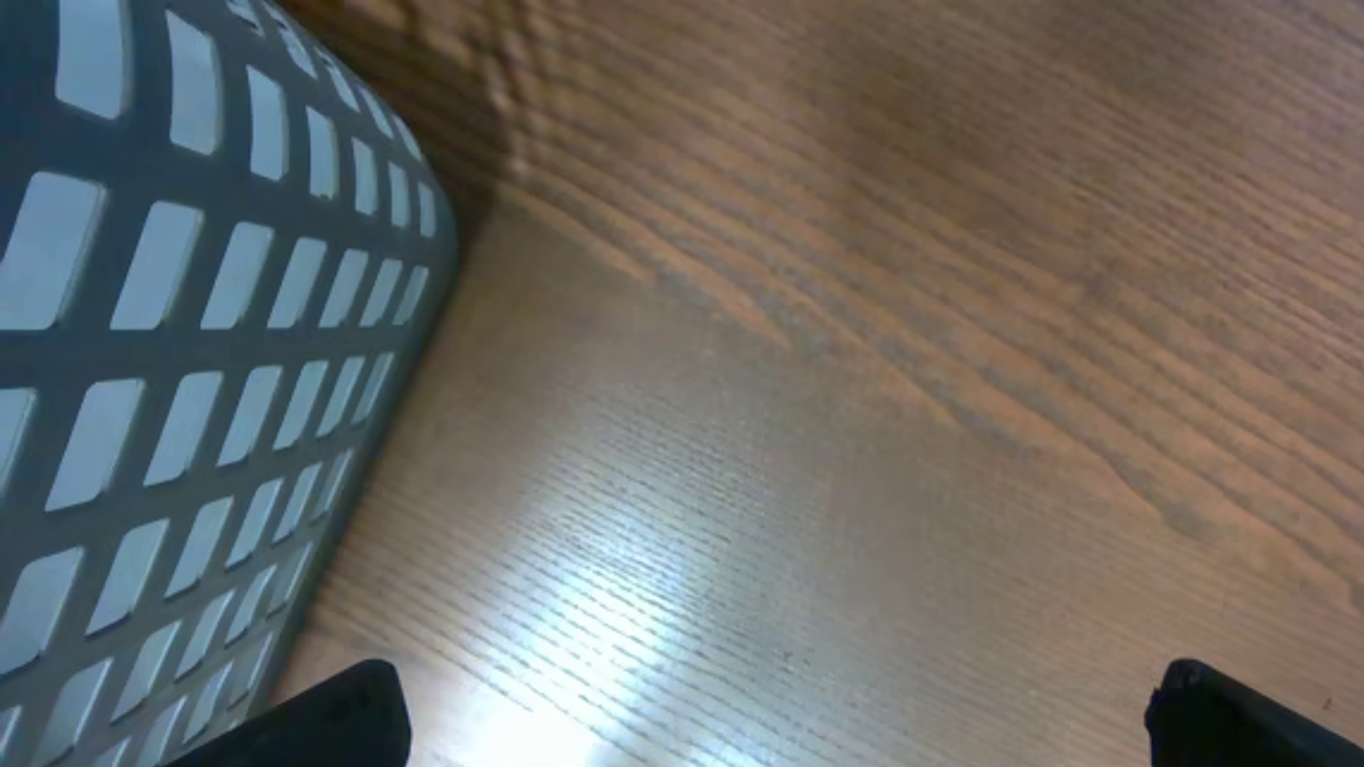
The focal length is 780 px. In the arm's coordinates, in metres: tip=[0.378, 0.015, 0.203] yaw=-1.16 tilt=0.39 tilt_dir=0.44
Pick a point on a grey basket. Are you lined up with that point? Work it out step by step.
Grey basket: pixel (230, 230)
Going straight down, the gripper lands at: (773, 479)
Gap right in the image ≈ -0.109 m
Gap up in the image ≈ 0.068 m
Image right, in the arm's axes = (cos(yaw), sin(yaw)) = (cos(-1.16), sin(-1.16)) = (0.399, -0.917)
Image up, in the arm's axes = (-sin(yaw), cos(yaw)) = (0.917, 0.399)
Move = gap right · image right + gap up · image up = -0.109 · (0.399, -0.917) + 0.068 · (0.917, 0.399) = (0.019, 0.127) m
Target = tip + move = (0.378, 0.015) + (0.019, 0.127) = (0.397, 0.142) m
Distance to move = √(0.019² + 0.127²) = 0.128 m
Lined up (within 0.02 m)? 0.128 ≥ 0.02, so no
